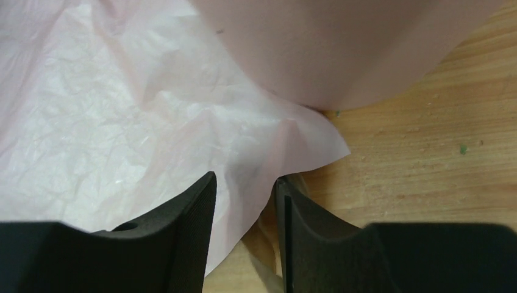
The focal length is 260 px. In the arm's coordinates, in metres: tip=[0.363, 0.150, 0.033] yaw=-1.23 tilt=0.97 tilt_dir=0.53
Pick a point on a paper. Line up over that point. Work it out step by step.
Paper: pixel (135, 111)
Spot straight below the gripper: (249, 178)
Error right in the image ≈ -0.086 m
Error up in the image ≈ 0.047 m
Image right, in the arm's axes = (cos(yaw), sin(yaw)) = (cos(-1.23), sin(-1.23)) = (0.334, -0.942)
Image up, in the arm's axes = (-sin(yaw), cos(yaw)) = (0.942, 0.334)
Move = error right * image right + error up * image up = -0.086 * (0.334, -0.942) + 0.047 * (0.942, 0.334) = (0.016, 0.097) m
Target = tip + move = (0.363, 0.150) + (0.016, 0.097) = (0.379, 0.247) m
Length of the move = sqrt(0.016^2 + 0.097^2) = 0.098 m
Lined up before the move (within 0.02 m)? 0.098 >= 0.02, so no
